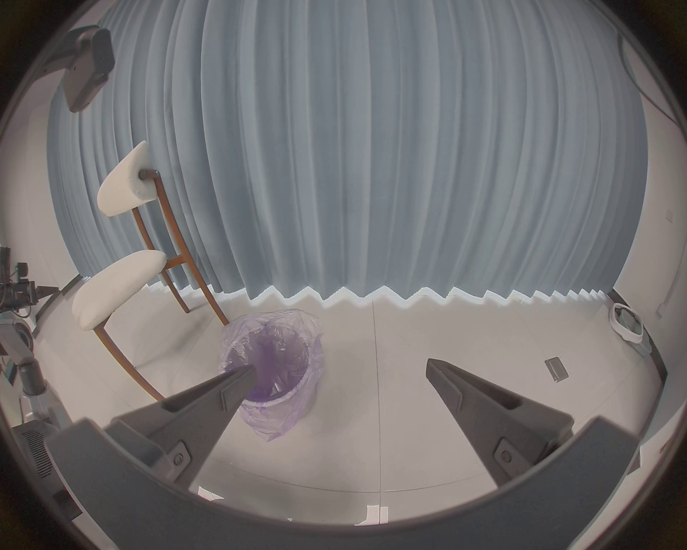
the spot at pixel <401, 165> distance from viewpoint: 0.61 m.
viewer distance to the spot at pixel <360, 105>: 0.45 m.
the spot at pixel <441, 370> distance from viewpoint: 0.08 m.
